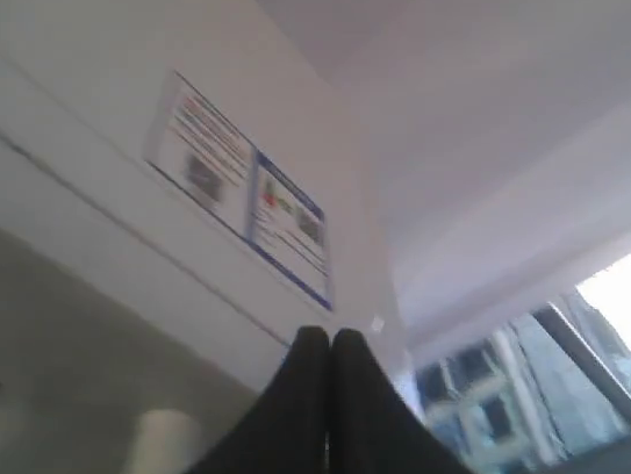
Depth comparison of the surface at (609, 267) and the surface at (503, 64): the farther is the surface at (609, 267).
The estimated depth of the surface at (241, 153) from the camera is 0.262 m.
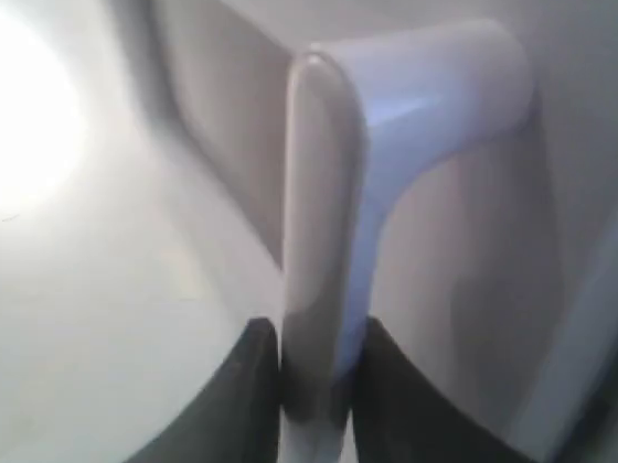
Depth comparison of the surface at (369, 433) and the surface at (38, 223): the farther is the surface at (38, 223).
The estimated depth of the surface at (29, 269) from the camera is 0.337 m.
